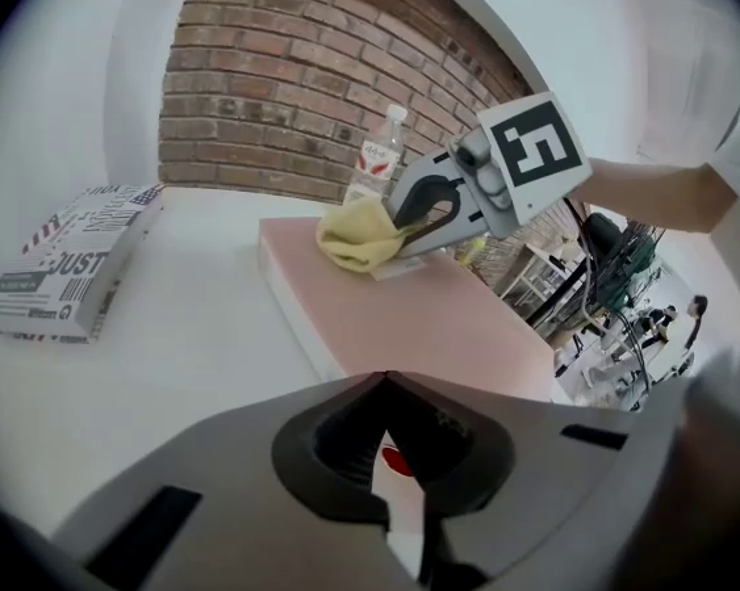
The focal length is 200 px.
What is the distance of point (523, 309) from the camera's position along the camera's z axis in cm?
211.3

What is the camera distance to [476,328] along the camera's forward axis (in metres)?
0.180

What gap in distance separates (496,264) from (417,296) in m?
1.594

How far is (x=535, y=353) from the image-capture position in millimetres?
183

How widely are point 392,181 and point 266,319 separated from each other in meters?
0.646

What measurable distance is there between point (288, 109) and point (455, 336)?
2.023 ft

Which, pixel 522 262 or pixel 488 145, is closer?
pixel 488 145

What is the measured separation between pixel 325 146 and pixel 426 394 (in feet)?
2.061

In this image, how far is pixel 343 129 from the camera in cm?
45.1

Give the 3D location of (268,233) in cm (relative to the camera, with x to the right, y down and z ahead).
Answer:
(-9.9, -5.9, 17.6)

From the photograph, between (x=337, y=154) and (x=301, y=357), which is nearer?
(x=301, y=357)

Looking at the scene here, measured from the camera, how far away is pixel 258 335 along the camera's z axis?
16.6 centimetres

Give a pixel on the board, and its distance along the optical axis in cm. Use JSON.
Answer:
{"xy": [426, 314], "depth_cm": 17.0}

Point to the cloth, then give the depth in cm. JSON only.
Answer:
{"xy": [358, 237], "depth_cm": 18.0}

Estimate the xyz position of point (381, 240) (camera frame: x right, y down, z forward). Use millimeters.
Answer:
(11, -51, 181)

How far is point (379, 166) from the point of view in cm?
28.7

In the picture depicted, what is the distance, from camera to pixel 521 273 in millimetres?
1505

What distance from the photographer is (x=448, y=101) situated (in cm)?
45.3

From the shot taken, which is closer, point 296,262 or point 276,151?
point 296,262
